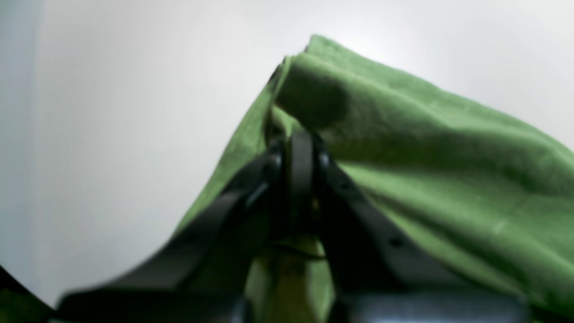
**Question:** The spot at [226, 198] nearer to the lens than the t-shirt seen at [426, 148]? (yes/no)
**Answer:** Yes.

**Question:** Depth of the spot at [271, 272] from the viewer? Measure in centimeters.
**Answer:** Approximately 11.2 cm.

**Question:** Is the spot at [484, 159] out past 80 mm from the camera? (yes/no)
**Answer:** Yes.

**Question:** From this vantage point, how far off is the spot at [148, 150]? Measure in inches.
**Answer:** Approximately 4.9 in.

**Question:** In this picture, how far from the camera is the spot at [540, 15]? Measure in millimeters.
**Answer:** Approximately 167 mm.

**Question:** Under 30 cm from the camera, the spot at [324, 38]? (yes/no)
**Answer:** Yes.

